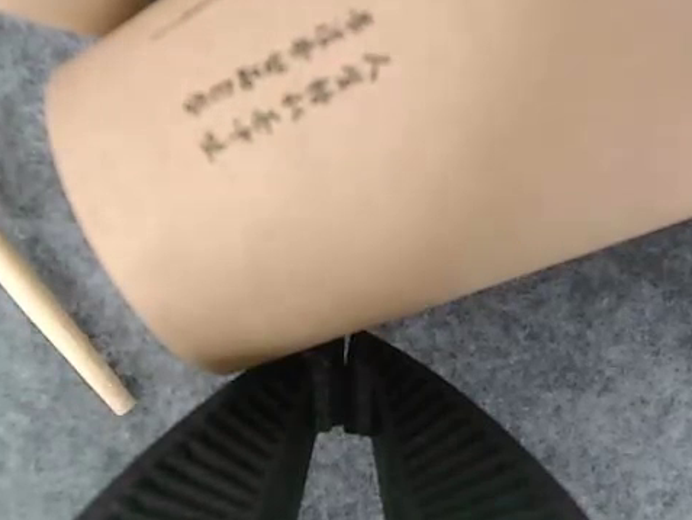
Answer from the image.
the spot at pixel (244, 137) vs the spot at pixel (32, 408) farther ... The spot at pixel (32, 408)
the spot at pixel (538, 299) range from camera ... 139 millimeters
measured distance the spot at pixel (499, 183) to the spot at pixel (244, 137) ... 32 millimeters
the spot at pixel (417, 471) depth estimate ... 92 millimeters
the spot at pixel (499, 183) range from camera ... 78 millimeters
depth of the spot at pixel (319, 240) ... 86 millimeters
line length the spot at pixel (319, 240) to the spot at pixel (538, 299) ... 70 millimeters
the spot at pixel (109, 234) distance from lens ... 93 millimeters
